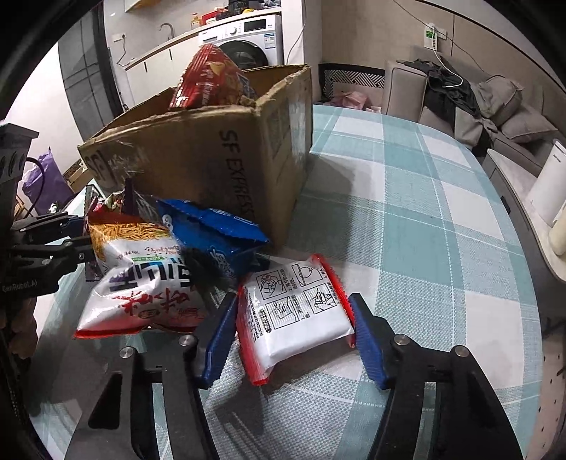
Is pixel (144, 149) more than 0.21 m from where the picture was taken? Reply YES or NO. NO.
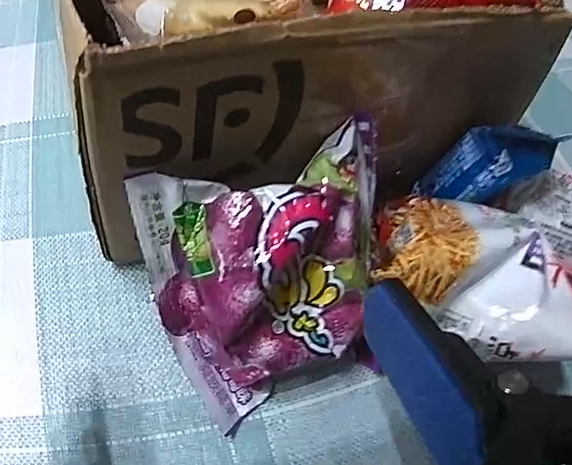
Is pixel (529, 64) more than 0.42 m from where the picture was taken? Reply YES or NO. NO.
